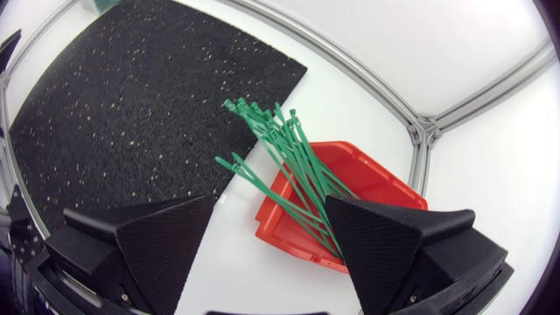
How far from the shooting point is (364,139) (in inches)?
15.78

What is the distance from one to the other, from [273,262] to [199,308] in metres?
0.146

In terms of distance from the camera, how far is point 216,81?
0.334m

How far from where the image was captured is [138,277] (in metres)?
0.045

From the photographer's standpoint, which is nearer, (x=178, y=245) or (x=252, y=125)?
(x=178, y=245)

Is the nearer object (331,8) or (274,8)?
(331,8)

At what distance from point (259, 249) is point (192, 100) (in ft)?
0.874

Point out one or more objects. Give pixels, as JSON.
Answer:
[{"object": "ties", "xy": [284, 163]}]

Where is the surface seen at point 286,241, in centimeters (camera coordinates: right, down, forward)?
(2.3, 14.7, 28.6)

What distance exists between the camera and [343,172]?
0.277 m

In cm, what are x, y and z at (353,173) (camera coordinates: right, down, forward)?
(11.7, 3.7, 26.5)

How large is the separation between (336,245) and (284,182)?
146 mm

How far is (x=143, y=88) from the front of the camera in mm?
293

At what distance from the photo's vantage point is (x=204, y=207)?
0.107 m

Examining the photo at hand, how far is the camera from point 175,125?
0.291 metres

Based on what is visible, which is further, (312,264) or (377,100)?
(377,100)

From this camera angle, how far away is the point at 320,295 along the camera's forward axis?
0.273m

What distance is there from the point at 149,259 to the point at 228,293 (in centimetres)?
26.3
